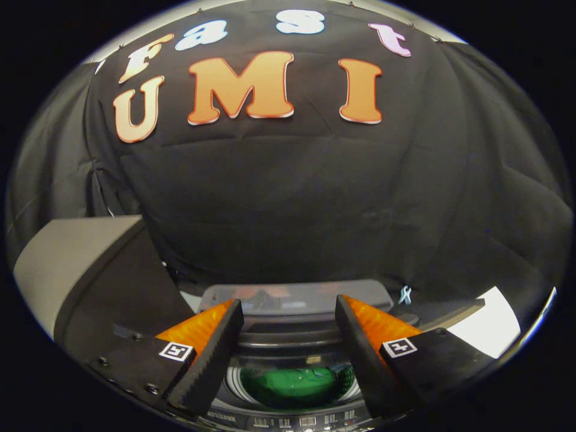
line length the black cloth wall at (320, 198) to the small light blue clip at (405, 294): 89 centimeters
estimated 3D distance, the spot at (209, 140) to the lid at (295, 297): 63 centimeters
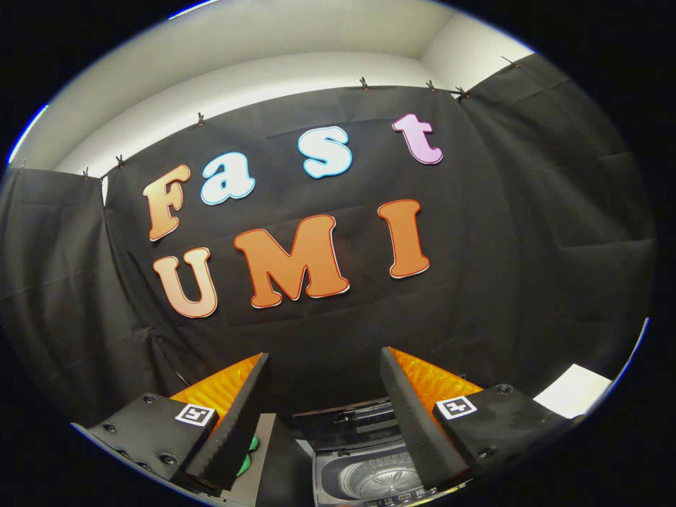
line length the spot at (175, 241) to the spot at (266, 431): 88 centimeters
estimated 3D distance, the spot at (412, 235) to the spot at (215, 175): 84 centimeters
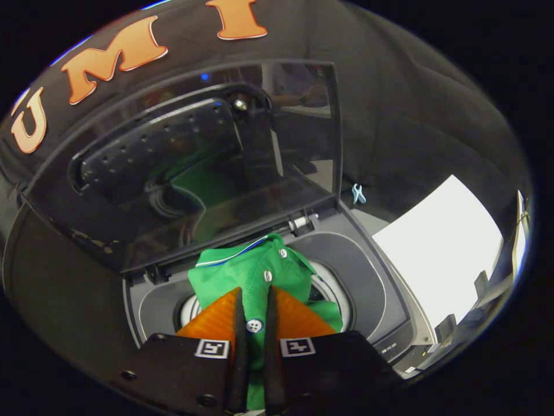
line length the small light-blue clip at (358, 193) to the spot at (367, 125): 46 centimeters
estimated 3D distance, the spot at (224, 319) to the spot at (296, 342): 5 centimeters
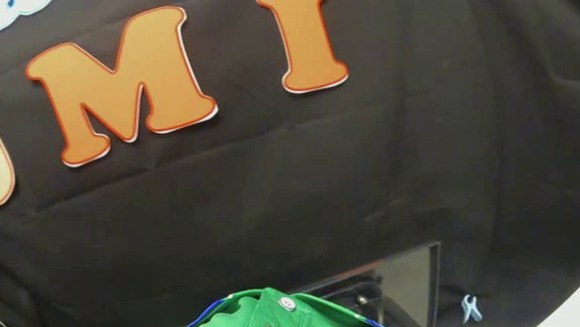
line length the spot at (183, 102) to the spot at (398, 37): 56 centimeters
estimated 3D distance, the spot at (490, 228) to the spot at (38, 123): 133 centimeters
